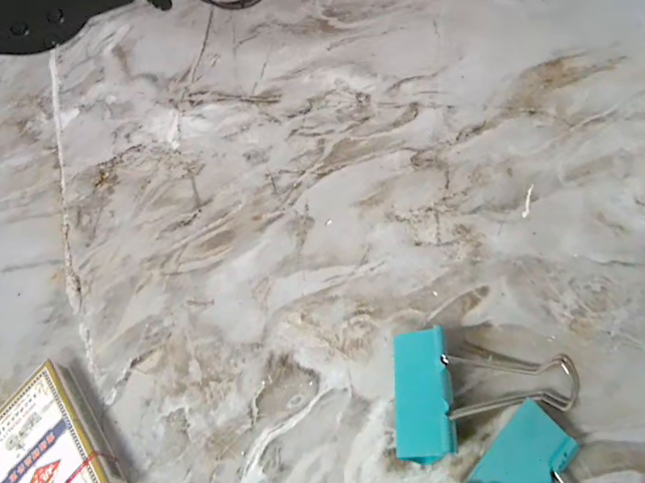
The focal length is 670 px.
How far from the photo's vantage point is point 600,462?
0.284 meters

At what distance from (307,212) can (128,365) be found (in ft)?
0.422

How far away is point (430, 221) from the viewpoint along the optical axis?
14.11 inches

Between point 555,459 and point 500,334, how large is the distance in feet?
0.189

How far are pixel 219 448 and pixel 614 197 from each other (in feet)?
0.743

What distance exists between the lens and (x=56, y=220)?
1.566ft

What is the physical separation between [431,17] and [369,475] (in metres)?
0.254

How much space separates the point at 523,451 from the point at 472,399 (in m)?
0.035

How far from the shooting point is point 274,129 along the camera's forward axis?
0.431 metres

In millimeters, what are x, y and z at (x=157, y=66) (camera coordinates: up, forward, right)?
(126, 505, -125)

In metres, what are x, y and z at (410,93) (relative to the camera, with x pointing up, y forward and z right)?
(0.085, 0.397, 0.054)

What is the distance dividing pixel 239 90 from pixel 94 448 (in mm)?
222

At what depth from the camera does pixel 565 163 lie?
0.340 meters

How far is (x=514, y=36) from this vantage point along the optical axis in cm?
38.4

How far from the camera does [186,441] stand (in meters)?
0.365

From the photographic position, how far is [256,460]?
13.60 inches

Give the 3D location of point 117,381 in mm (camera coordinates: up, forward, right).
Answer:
(-70, 399, -114)

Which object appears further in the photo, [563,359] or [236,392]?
[236,392]

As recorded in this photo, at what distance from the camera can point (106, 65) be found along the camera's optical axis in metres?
0.530

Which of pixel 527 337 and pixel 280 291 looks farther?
pixel 280 291
